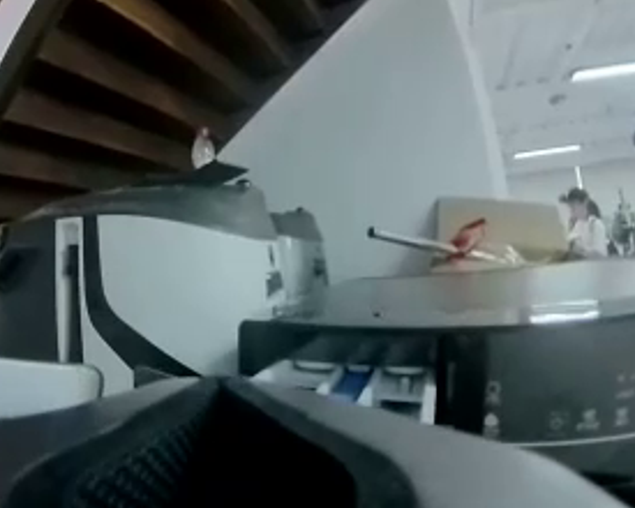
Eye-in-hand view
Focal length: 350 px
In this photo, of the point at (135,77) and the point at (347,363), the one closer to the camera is the point at (347,363).
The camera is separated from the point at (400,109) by 1.68 m.
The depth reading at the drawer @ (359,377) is 0.30 m.
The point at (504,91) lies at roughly 3.64 m from the camera.
